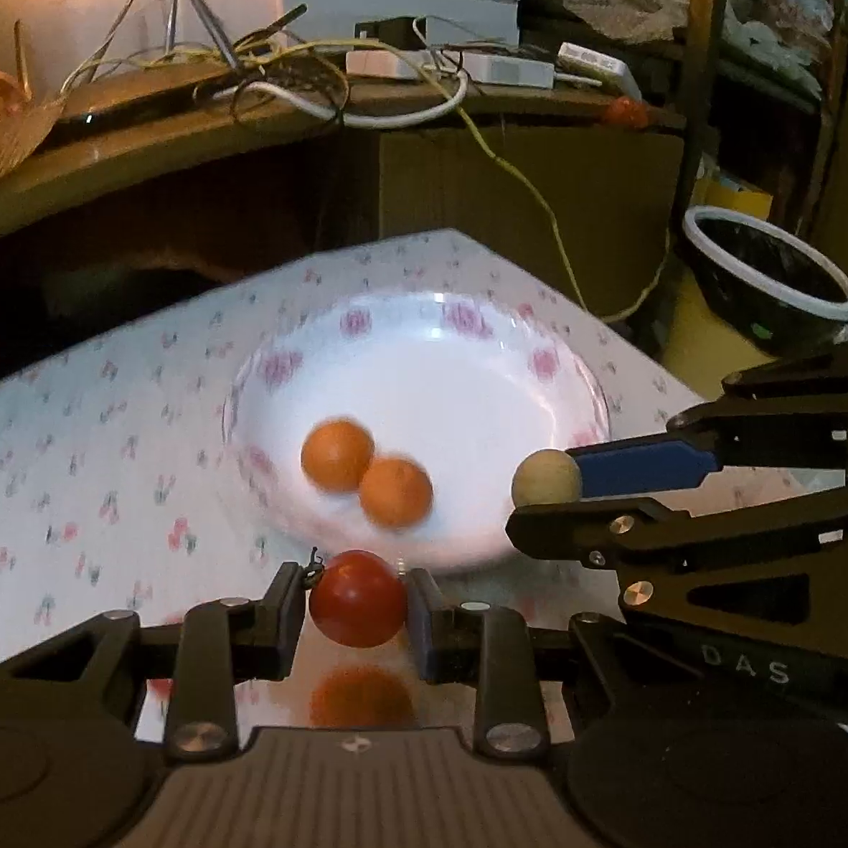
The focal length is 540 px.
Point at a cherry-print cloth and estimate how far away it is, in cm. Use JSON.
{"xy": [85, 488], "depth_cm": 25.3}
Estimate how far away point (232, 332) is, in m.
0.335
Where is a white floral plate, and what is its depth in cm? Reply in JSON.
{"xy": [452, 382], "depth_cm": 28.2}
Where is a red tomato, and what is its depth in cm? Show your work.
Pixel: (356, 599)
Edge pixels: (339, 643), (381, 559)
Apparent span = sqrt((381 - 339)^2 + (643 - 559)^2) = 94 px
Real span: about 2.7 cm
Distance = focal length * real span / apparent span = 540 * 2.7 / 94 = 15.5 cm
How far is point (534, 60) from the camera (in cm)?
46.5
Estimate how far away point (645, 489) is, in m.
0.147
